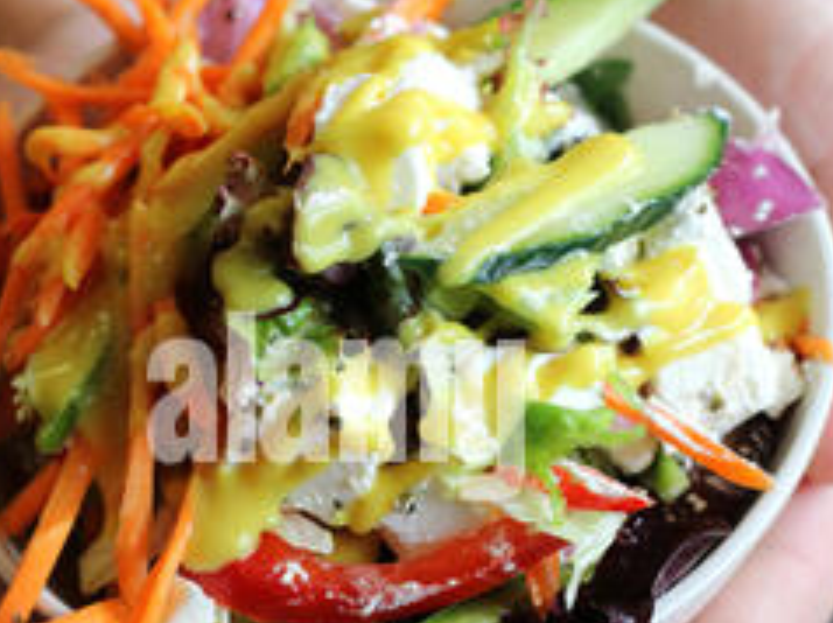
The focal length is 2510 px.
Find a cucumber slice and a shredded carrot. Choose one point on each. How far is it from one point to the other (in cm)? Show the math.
Cucumber slice: at (589, 197), depth ≈ 40.1 cm
Shredded carrot: at (36, 558), depth ≈ 41.0 cm
Difference in the image plane ≈ 10.7 cm
Depth difference = 41.0 − 40.1 = 0.9 cm
Distance = √(difference in the image plane² + depth difference²) = √(10.7² + 0.9²) = 10.7 cm
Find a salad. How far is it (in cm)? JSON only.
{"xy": [369, 323], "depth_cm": 40.1}
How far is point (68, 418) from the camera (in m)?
0.420
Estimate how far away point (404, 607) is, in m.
0.406
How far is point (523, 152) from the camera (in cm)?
41.7
